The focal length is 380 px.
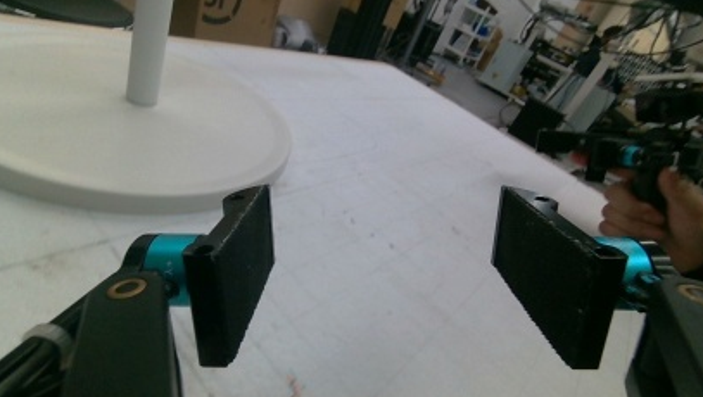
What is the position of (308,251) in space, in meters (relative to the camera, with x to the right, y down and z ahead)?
(-0.025, 0.030, 0.215)

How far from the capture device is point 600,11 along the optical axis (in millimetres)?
4072

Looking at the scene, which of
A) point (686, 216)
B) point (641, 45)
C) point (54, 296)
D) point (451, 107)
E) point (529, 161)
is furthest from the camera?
point (641, 45)

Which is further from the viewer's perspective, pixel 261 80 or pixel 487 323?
pixel 261 80

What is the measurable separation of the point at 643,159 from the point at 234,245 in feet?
1.18

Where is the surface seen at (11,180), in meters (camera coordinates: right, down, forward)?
(-0.155, -0.008, 0.169)

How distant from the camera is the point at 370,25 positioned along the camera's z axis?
1.38 meters

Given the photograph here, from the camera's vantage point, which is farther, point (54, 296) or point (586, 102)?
point (586, 102)

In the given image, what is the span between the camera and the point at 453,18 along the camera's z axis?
456.7 centimetres

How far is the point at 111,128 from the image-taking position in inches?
8.59

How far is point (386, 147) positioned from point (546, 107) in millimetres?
2919

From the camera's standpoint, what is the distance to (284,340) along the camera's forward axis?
0.16m

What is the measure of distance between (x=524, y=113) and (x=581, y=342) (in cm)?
322.9

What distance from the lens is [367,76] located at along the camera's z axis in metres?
0.59

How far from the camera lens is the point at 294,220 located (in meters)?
0.23

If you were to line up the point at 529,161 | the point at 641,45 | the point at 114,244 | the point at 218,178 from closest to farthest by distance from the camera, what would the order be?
the point at 114,244, the point at 218,178, the point at 529,161, the point at 641,45

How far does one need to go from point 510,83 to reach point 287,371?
5.07m

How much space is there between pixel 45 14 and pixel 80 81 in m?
0.86

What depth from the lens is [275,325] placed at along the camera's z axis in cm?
16.8

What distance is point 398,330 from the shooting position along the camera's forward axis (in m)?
0.19

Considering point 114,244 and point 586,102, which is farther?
point 586,102

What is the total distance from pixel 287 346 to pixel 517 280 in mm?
107

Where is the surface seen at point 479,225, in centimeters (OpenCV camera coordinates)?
(11.0, 2.3, 32.5)
